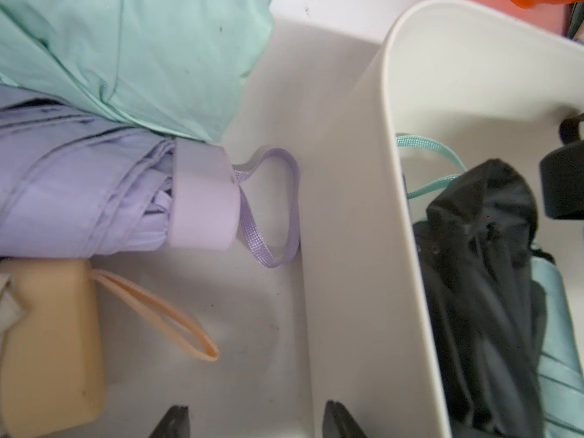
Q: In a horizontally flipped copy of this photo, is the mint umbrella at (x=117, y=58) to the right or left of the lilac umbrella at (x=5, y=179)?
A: Left.
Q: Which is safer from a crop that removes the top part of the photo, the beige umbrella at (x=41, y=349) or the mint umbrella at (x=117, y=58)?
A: The beige umbrella.
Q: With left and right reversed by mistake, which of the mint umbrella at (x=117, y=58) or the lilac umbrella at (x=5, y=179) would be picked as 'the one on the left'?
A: The mint umbrella.
